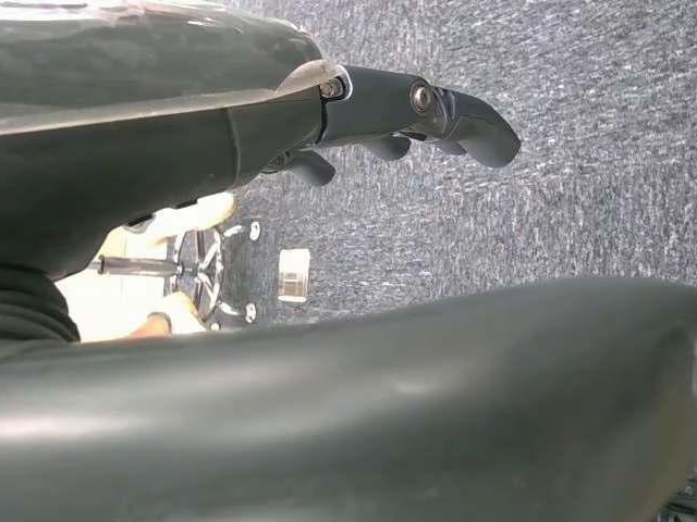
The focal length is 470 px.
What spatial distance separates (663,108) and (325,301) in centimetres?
61.1

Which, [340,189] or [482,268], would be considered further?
[340,189]

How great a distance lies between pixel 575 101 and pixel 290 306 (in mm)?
641

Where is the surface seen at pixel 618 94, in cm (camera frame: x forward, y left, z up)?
(53.9, -32.4, 20.1)

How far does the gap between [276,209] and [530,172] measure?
59.6cm

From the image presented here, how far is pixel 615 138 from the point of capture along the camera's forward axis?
0.534 metres

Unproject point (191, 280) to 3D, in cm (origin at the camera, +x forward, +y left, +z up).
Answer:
(133.9, 43.5, -5.4)

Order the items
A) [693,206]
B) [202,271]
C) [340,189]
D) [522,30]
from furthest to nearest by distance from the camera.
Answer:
[202,271] → [340,189] → [522,30] → [693,206]

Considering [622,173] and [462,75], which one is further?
[462,75]

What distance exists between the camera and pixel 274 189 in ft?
3.498

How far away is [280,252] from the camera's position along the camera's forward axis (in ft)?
3.341

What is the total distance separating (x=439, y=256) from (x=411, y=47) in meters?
0.376

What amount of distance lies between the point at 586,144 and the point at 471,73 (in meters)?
0.229

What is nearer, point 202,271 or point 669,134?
point 669,134

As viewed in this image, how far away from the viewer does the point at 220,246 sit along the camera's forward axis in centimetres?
122.0

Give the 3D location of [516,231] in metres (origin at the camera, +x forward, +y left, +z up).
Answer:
(0.616, -0.226, 0.040)

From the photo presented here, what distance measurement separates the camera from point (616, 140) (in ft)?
1.750

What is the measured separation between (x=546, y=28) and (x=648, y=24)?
0.133m

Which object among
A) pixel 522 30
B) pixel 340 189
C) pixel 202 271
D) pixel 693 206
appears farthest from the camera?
pixel 202 271

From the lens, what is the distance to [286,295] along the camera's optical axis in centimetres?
98.3

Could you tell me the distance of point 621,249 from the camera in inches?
20.25

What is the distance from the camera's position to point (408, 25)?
81.8cm

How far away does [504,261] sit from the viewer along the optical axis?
2.052ft
